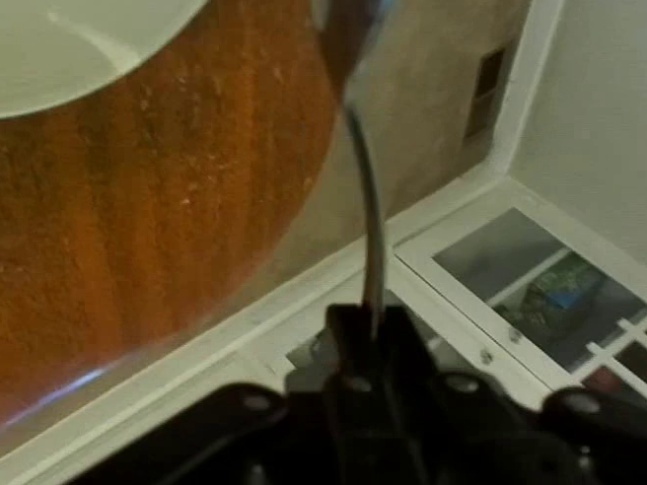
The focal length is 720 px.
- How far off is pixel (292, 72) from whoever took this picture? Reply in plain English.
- The estimated depth of pixel (292, 72) from the camera is 0.41 meters.
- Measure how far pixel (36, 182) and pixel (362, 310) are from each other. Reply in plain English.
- The 3D distance between pixel (36, 182) and pixel (362, 310) comes to 0.23 meters.
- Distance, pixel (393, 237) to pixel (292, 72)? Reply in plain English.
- Taking depth into account, pixel (393, 237) and pixel (292, 72) are 1.89 meters apart.
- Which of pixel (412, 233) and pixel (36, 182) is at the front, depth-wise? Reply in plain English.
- Out of pixel (412, 233) and pixel (36, 182), closest to the camera is pixel (36, 182).
